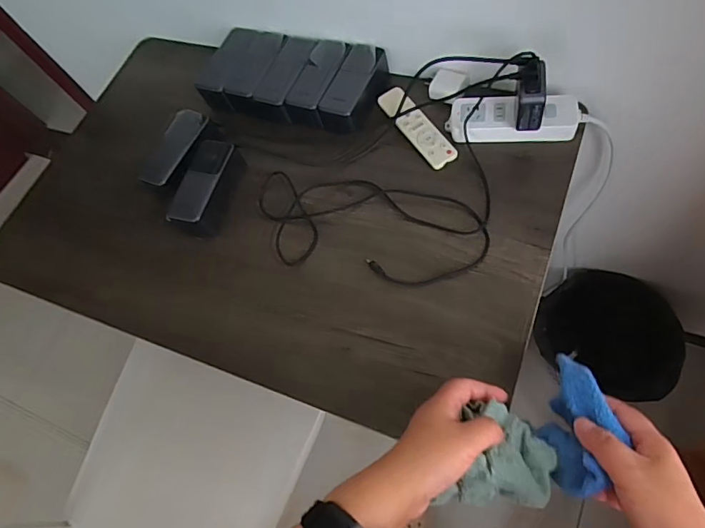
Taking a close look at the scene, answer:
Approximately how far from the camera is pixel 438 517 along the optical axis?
1.050 m

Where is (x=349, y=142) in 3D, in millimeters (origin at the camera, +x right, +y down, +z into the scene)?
(-3, -177, 687)

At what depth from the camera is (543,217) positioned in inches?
22.26

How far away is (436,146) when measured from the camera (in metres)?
0.630

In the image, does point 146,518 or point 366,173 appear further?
point 146,518

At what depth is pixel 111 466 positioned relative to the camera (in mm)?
889

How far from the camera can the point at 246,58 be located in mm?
734

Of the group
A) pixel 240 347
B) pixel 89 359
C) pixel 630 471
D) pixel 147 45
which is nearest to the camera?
pixel 630 471

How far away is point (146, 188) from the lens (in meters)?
0.689

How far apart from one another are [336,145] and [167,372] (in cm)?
55.3

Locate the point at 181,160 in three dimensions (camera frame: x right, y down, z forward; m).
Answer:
(-0.240, -0.146, 0.682)

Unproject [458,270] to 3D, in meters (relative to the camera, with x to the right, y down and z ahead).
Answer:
(0.130, 0.008, 0.562)

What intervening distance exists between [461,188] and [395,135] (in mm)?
128

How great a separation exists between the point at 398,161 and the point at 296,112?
0.175 meters

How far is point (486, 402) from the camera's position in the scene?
422mm

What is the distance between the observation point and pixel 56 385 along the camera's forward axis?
5.450 ft

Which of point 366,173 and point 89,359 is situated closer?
point 366,173

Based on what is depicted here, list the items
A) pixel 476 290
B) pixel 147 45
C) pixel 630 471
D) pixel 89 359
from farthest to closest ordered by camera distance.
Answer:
pixel 89 359
pixel 147 45
pixel 476 290
pixel 630 471

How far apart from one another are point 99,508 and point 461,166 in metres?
0.861

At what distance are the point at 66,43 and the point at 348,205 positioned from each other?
3.053 feet

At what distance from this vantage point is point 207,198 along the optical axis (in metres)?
0.645

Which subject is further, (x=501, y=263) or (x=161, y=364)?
(x=161, y=364)

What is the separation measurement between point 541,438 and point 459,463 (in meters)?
0.099
